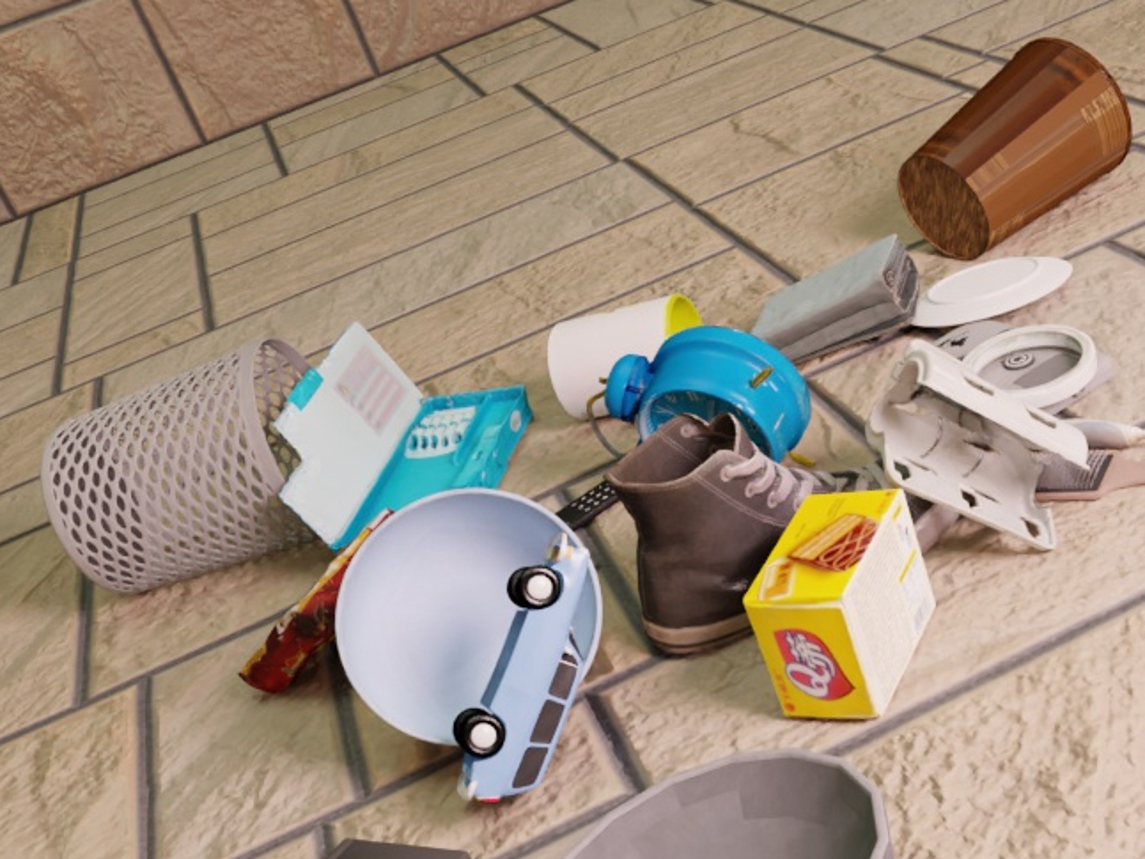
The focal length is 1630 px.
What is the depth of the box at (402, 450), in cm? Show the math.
Edges: (287, 398), (502, 481)
Physical span ≈ 17.7 cm
Span in pixels = √((502 - 287)² + (481 - 398)²) = 230 px
Distance from the camera = focal length × physical span / span in pixels = 1630 × 17.7 / 230 = 125.4 cm
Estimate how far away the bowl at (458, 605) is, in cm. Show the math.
Edges: (512, 491), (383, 722)
Physical span ≈ 15.7 cm
Span in pixels = √((512 - 383)² + (722 - 491)²) = 265 px
Distance from the camera = focal length × physical span / span in pixels = 1630 × 15.7 / 265 = 96.6 cm
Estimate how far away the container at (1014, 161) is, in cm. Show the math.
Edges: (924, 239), (1104, 64)
Physical span ≈ 21.1 cm
Span in pixels = √((1104 - 924)² + (239 - 64)²) = 251 px
Distance from the camera = focal length × physical span / span in pixels = 1630 × 21.1 / 251 = 137.0 cm
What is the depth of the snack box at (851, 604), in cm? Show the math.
Edges: (843, 491), (841, 721)
Physical span ≈ 12.6 cm
Span in pixels = √((843 - 841)² + (721 - 491)²) = 230 px
Distance from the camera = focal length × physical span / span in pixels = 1630 × 12.6 / 230 = 89.3 cm
